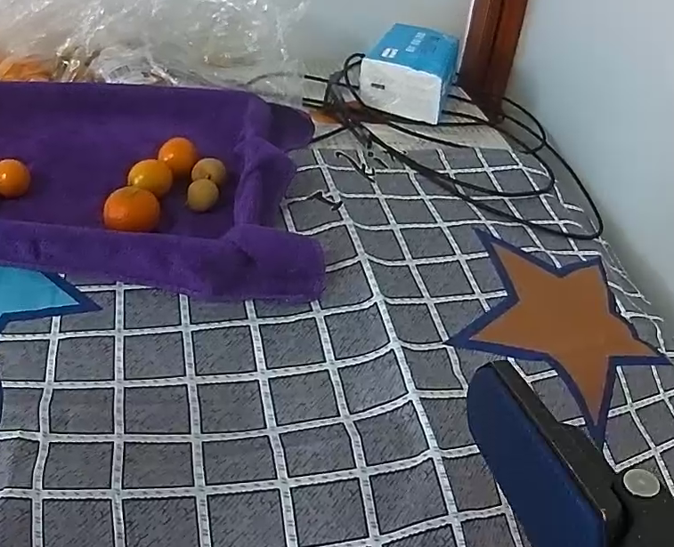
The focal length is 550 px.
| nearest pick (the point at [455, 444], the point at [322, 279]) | The point at [455, 444]. |
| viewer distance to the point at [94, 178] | 416 mm. |
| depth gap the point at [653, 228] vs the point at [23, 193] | 93 mm. |
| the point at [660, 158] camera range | 460 mm. |
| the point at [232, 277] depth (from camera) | 354 mm. |
